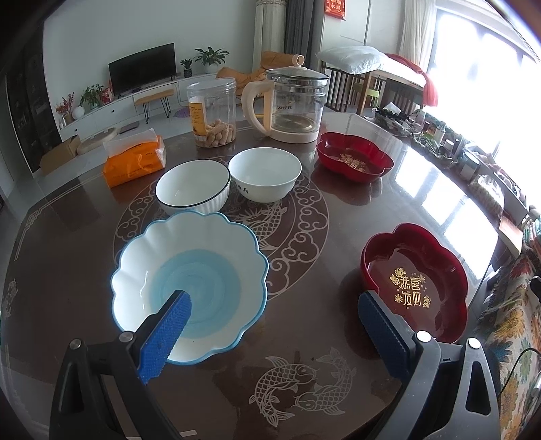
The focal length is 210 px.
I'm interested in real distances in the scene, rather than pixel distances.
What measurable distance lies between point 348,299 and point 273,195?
7.02 inches

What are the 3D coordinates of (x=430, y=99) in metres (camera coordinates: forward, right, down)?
(1.733, 2.000, -1.573)

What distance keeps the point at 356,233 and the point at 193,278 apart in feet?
0.800

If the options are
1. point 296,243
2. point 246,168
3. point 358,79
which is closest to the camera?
point 296,243

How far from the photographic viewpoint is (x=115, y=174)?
35.3 centimetres

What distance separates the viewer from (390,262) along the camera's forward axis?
25.1 cm

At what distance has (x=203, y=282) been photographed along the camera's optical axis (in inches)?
9.17

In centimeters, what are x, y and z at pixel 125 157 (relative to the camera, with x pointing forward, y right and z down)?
(35.6, -31.0, -13.8)

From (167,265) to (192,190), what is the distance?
12.8cm

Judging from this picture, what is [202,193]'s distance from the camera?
316 mm

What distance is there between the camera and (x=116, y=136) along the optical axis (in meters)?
1.816

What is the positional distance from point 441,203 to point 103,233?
72.2 centimetres

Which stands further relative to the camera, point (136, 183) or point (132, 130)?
point (132, 130)

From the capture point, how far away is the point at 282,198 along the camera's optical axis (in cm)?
35.3

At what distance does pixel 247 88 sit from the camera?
0.394 meters

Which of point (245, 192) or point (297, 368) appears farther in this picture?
point (245, 192)

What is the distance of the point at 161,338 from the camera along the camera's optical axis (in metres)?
0.071

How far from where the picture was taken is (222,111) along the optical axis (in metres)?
0.421

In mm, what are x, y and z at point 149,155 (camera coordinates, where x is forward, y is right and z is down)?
(379, -258, -140)

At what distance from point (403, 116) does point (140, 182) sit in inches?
43.99

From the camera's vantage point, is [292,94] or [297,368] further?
[292,94]

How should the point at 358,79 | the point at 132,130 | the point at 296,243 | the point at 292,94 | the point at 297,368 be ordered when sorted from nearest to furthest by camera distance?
the point at 297,368
the point at 296,243
the point at 292,94
the point at 358,79
the point at 132,130

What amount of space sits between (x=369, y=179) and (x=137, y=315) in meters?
0.432
